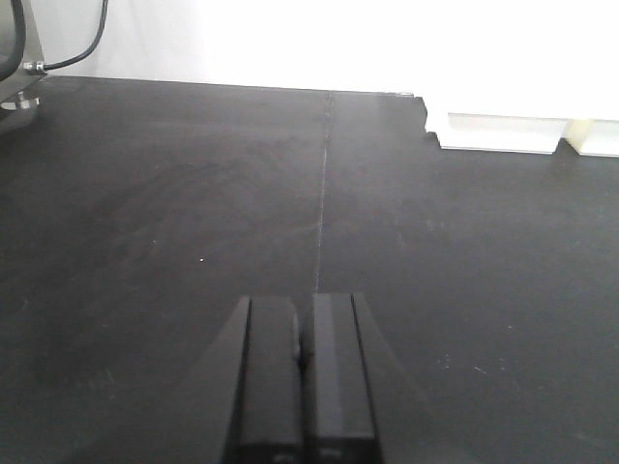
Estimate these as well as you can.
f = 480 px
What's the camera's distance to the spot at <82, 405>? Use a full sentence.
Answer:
The spot at <82, 405> appears at a camera distance of 10.6 inches.
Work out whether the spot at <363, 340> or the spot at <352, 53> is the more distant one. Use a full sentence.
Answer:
Comparing how far the spot at <363, 340> and the spot at <352, 53> are from the camera, the farther is the spot at <352, 53>.
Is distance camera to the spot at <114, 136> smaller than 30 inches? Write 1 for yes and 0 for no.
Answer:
1
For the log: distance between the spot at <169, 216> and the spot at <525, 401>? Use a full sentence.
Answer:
From the spot at <169, 216> to the spot at <525, 401> it is 12.3 inches.
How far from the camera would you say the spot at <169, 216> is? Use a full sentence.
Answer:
The camera is separated from the spot at <169, 216> by 17.1 inches.
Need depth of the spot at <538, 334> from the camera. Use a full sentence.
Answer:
The camera sees the spot at <538, 334> at a depth of 12.7 inches.
